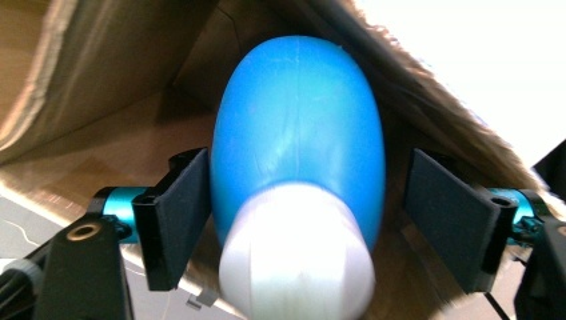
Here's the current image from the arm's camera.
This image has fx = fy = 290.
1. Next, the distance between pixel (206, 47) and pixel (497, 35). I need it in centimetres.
22.9
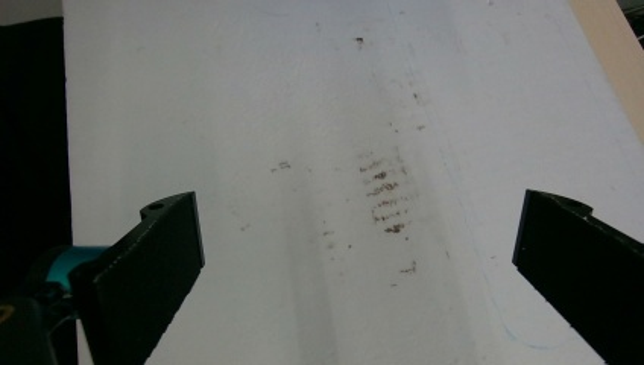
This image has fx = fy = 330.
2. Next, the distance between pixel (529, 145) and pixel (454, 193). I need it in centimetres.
9.2
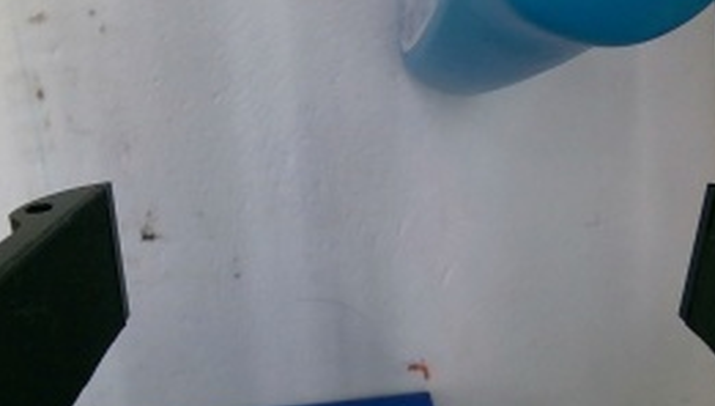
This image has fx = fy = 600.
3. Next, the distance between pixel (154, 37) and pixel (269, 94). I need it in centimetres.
5.4
